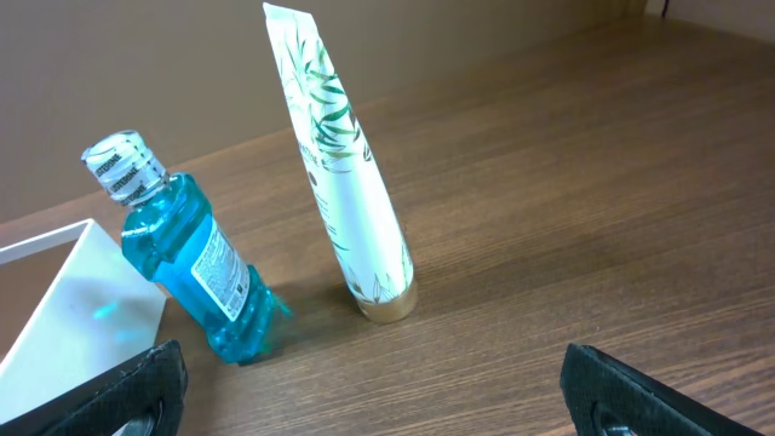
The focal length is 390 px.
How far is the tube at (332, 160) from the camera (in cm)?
21.9
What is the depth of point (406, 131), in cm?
50.8
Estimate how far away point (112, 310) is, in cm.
28.7
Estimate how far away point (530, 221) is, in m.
0.336
